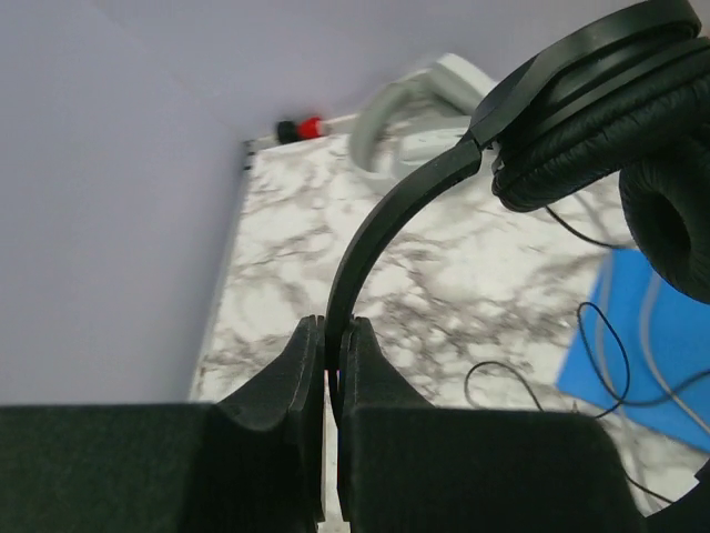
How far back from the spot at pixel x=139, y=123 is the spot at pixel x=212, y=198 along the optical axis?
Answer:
4.6 inches
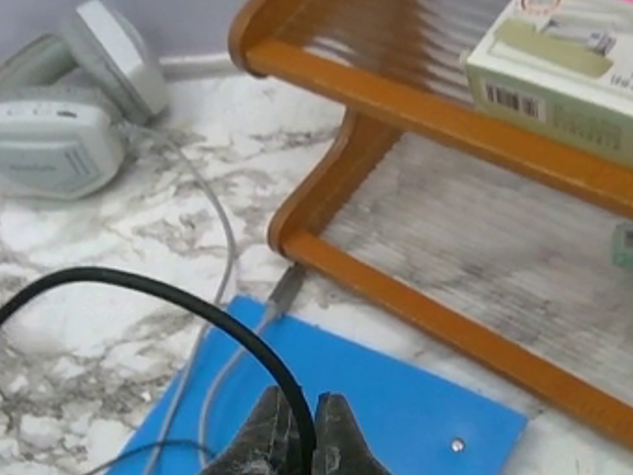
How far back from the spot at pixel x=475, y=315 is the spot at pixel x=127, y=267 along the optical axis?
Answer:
4.8 inches
